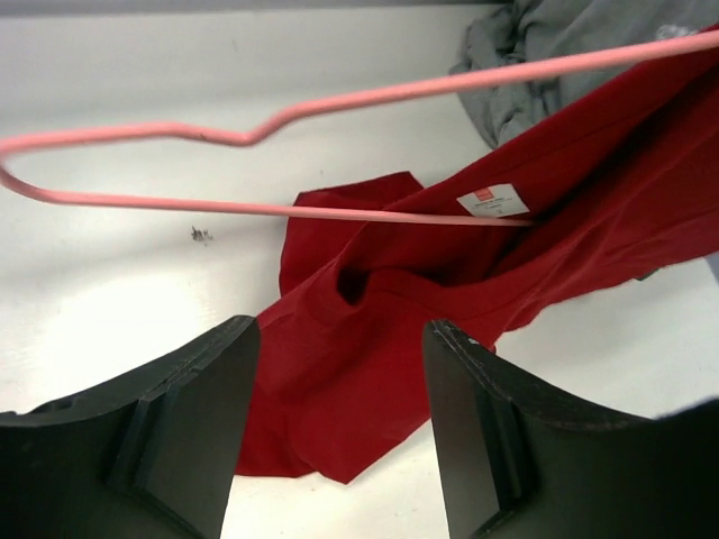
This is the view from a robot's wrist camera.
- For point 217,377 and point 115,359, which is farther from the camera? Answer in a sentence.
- From the camera's viewpoint, the farther of point 217,377 and point 115,359 is point 115,359.
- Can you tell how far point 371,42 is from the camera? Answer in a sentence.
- The camera is separated from point 371,42 by 53.9 cm.
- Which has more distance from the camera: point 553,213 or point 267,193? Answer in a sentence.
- Between point 267,193 and point 553,213, the object deeper in the scene is point 267,193.
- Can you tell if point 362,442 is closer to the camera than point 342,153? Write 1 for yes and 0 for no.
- 1
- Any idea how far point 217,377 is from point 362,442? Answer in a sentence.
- The segment joining point 217,377 and point 362,442 has a length of 26.3 cm.
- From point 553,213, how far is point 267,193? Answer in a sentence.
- The distance separating point 553,213 and point 267,193 is roughly 30.8 cm.
